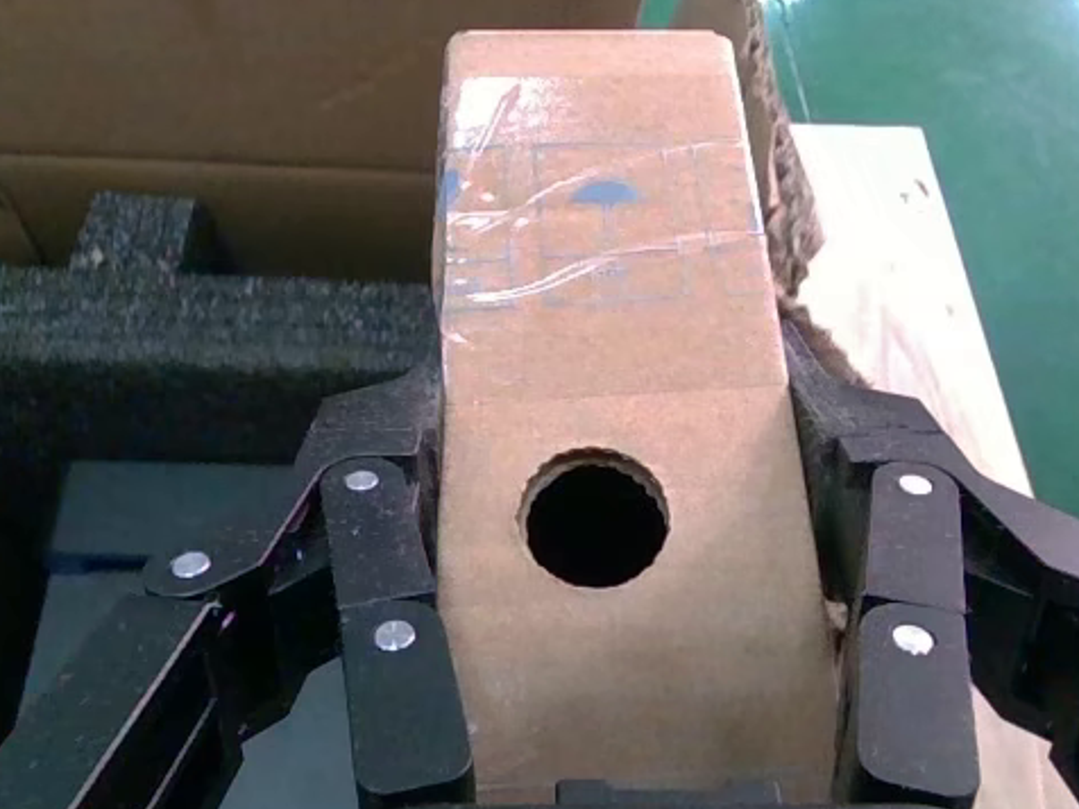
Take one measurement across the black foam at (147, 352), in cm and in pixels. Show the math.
Actual size ≈ 11.0 cm
Edges: (97, 202), (184, 460)
Size in pixels = √((184 - 97)² + (460 - 202)²) = 272 px
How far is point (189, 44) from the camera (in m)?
0.337
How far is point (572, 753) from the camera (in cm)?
12.0
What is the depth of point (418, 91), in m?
0.360
